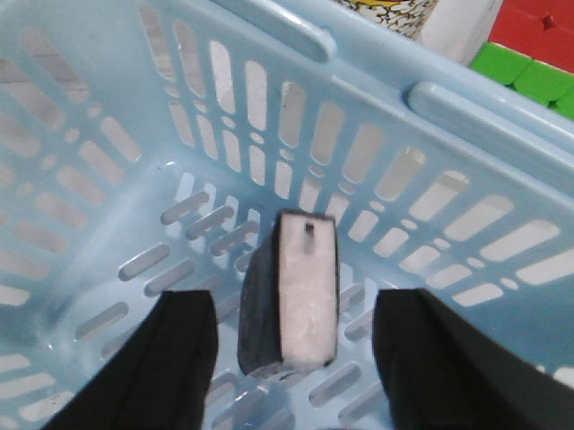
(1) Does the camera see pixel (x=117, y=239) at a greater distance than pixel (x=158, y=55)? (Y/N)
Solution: Y
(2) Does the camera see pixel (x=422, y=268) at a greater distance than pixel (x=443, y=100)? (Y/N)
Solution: Y
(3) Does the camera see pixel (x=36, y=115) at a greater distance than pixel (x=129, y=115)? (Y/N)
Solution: N
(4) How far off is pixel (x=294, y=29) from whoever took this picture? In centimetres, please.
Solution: 16.5
